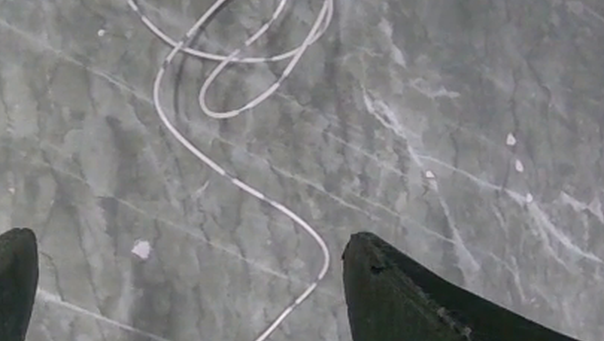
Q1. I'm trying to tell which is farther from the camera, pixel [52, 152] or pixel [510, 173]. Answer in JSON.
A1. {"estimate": "pixel [510, 173]"}

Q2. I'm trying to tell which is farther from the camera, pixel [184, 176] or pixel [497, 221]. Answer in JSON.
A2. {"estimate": "pixel [497, 221]"}

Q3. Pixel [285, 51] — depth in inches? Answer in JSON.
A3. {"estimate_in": 9.1}

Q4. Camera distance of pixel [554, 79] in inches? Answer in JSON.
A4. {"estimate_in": 10.4}

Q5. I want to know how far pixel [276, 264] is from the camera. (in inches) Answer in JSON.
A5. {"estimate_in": 9.3}

